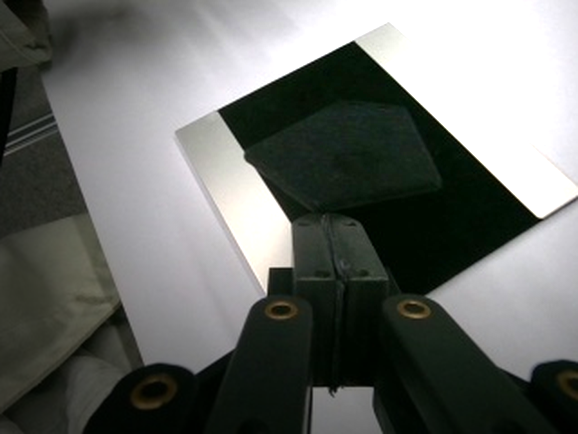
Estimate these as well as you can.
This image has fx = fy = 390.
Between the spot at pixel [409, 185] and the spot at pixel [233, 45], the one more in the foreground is the spot at pixel [409, 185].
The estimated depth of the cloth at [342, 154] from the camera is 22.0 cm.
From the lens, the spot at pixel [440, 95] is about 23.4 cm away.
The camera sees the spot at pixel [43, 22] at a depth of 28.6 cm.
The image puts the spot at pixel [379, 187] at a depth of 20.8 cm.
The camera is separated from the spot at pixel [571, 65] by 23.4 cm.
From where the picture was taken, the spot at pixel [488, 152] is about 21.2 cm away.
